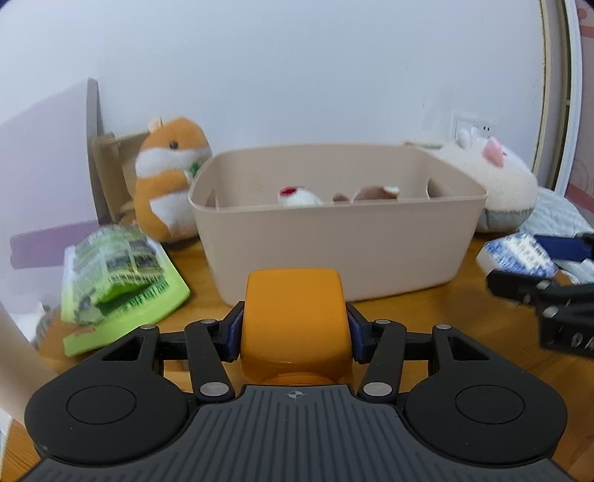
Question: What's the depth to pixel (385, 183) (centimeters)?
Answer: Its depth is about 40.7 centimeters.

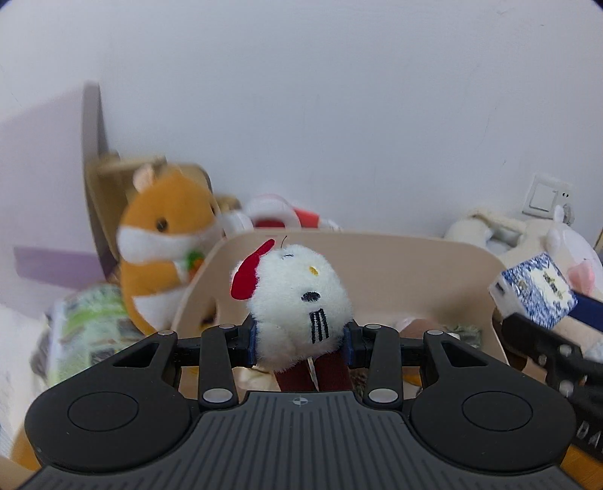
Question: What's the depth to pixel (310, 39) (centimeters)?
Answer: Its depth is about 30.6 centimeters.

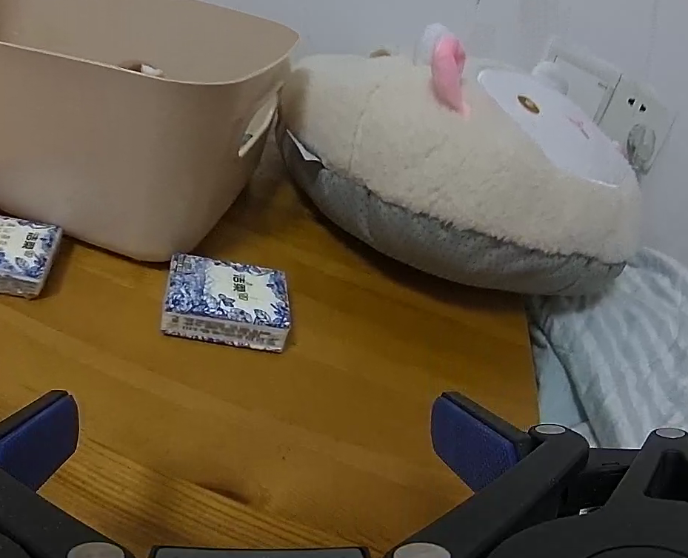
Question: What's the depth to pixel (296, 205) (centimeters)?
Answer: Its depth is about 42.4 centimeters.

